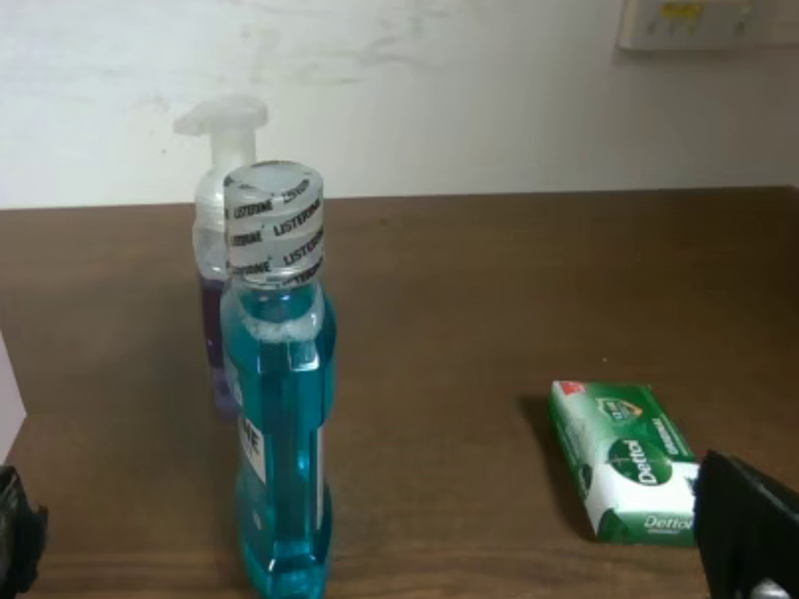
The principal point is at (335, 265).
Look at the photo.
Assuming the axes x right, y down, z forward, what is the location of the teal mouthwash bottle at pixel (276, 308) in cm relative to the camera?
(-1.9, 1.4, 20.4)
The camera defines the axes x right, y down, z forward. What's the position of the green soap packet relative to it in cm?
(13.4, 9.0, 28.9)
